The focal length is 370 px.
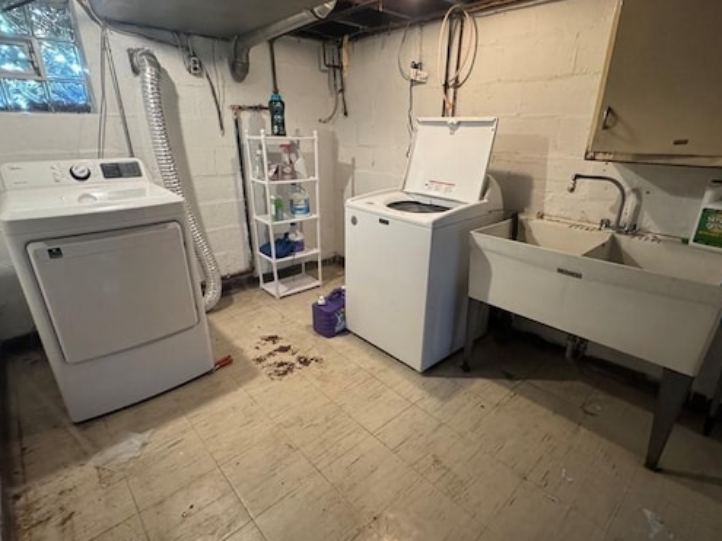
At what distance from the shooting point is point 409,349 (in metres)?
2.08

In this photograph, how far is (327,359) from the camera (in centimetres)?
224

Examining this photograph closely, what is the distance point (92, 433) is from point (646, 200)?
2.89 metres

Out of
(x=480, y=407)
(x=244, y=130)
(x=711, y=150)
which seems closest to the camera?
(x=711, y=150)

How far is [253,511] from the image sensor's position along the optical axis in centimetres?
136

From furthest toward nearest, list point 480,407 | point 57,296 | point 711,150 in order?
point 480,407 > point 57,296 > point 711,150

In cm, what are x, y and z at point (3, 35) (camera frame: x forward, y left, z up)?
(200, 189, 124)

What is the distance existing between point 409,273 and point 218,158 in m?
1.86

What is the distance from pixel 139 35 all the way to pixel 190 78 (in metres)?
0.35

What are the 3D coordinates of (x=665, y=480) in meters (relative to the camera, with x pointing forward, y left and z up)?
(1.44, -1.24, -0.85)

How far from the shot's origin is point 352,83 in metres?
3.10

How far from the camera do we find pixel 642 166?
1.77 m

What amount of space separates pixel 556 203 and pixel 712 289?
103 centimetres

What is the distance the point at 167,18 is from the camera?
2192 mm

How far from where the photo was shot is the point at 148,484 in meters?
1.46

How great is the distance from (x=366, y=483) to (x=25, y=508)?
128 centimetres

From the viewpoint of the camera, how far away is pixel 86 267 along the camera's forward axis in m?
1.57

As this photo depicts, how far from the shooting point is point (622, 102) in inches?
57.3

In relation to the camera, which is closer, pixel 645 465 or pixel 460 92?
pixel 645 465

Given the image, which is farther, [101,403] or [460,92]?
[460,92]

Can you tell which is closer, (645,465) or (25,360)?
(645,465)

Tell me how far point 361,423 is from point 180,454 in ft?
2.65

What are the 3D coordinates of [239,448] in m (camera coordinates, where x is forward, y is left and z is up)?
(1.63, 0.54, -0.80)
